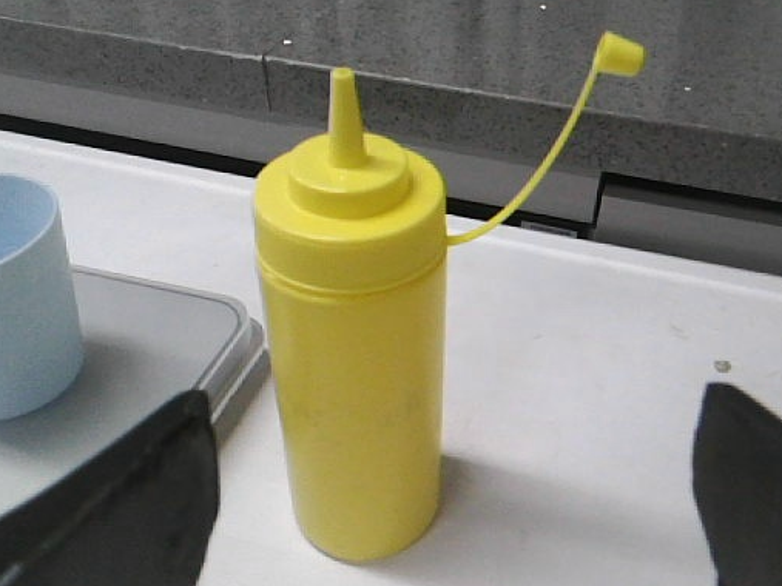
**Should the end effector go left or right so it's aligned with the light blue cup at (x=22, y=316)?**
Left

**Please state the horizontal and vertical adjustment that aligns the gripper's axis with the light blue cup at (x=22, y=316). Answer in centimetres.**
Left by 16.8 centimetres and down by 5.9 centimetres

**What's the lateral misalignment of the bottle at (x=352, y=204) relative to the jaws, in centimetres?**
Left by 3.4 centimetres

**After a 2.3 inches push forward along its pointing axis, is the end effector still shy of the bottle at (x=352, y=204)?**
Yes

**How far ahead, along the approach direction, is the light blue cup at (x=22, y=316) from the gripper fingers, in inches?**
6.4 inches

